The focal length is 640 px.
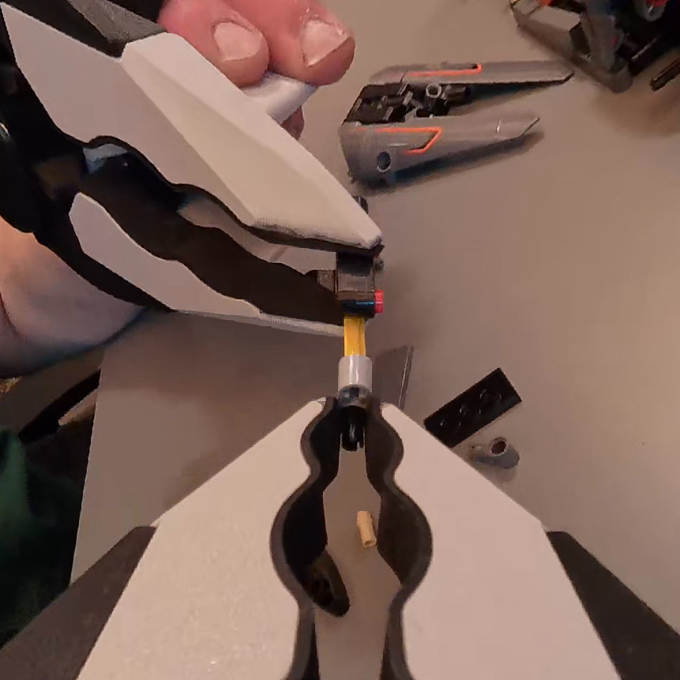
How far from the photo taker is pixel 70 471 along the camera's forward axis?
467mm

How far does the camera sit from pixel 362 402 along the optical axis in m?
0.14

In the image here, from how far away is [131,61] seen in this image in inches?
5.81

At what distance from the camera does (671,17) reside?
25.7 cm

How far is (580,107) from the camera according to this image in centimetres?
27.9

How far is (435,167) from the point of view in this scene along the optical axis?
320mm

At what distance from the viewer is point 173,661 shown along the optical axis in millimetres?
68

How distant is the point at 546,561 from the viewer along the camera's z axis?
83 millimetres
